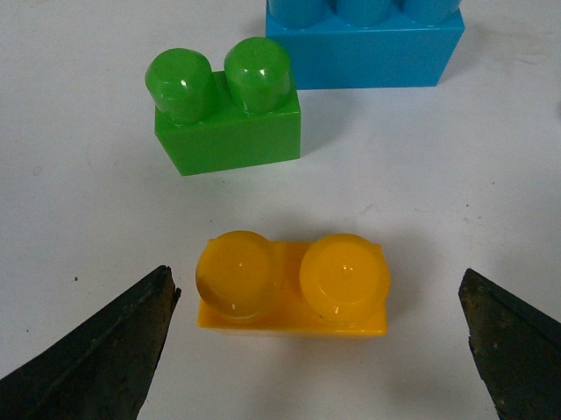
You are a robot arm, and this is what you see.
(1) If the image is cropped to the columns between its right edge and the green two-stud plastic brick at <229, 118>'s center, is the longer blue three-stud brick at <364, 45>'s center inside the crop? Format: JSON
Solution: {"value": "yes"}
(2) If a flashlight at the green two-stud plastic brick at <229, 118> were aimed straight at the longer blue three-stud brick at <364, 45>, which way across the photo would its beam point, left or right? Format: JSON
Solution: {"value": "right"}
